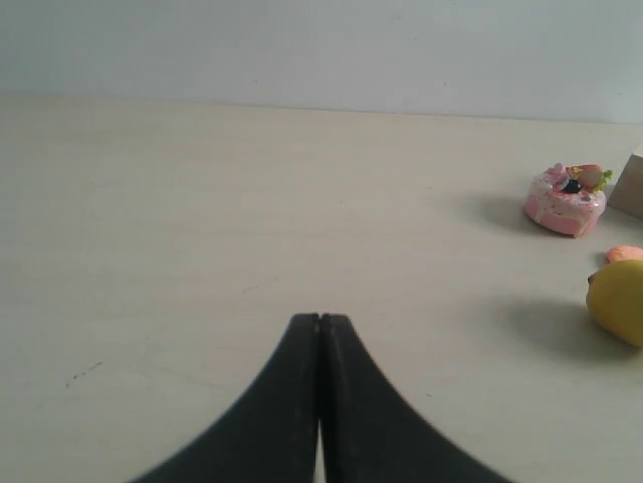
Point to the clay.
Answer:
(625, 255)

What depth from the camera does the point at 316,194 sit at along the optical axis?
0.46 meters

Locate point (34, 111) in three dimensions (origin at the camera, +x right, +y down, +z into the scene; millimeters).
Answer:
(-319, -121, 560)

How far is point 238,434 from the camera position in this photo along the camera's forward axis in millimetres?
69

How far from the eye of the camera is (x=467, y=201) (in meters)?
0.47

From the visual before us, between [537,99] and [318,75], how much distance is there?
11.32 inches

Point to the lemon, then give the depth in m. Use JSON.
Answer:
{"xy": [617, 301], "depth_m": 0.313}

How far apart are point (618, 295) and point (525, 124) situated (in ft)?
1.25

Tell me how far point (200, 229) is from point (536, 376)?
0.26 metres

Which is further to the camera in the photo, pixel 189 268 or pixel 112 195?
pixel 112 195

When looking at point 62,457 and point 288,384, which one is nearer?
point 288,384

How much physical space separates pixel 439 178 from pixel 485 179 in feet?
0.16

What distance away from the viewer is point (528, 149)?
0.58 meters

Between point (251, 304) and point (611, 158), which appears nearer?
point (251, 304)

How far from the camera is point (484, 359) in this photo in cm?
31.1

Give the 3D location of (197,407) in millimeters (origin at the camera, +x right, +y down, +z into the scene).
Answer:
(-66, 101, 268)

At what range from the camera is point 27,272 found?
345 mm

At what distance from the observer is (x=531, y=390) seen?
0.968 ft

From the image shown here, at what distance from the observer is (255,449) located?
0.212 ft
